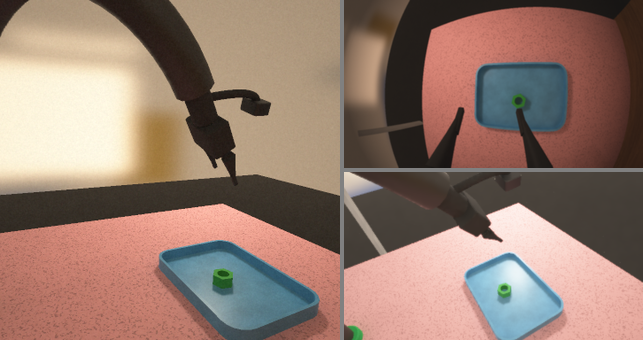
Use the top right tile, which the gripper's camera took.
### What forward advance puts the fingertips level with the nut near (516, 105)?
The nut near (516, 105) lies ahead of the gripper tips, along the gripper axis, by 0.141 meters.

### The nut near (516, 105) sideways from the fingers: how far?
To be in line with the nut near (516, 105), the fingertips should slide 0.073 meters to the right.

